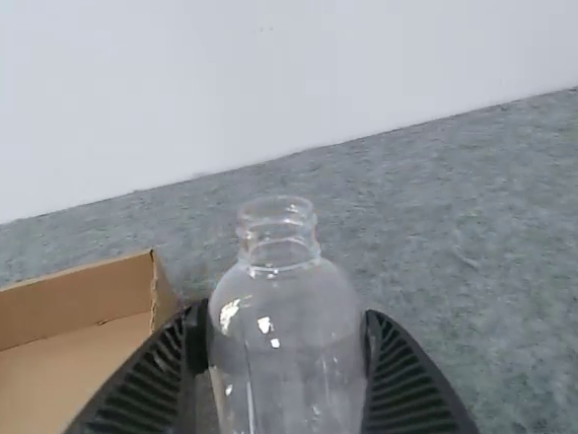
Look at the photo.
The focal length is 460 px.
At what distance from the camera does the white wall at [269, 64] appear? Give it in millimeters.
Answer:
429
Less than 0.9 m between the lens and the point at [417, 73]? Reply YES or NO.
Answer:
YES
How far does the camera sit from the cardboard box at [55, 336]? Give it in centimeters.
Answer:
33.9
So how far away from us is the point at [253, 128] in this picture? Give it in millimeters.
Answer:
464
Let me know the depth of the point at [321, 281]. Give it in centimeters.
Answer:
12.1
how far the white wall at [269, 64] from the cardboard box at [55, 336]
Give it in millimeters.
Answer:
290
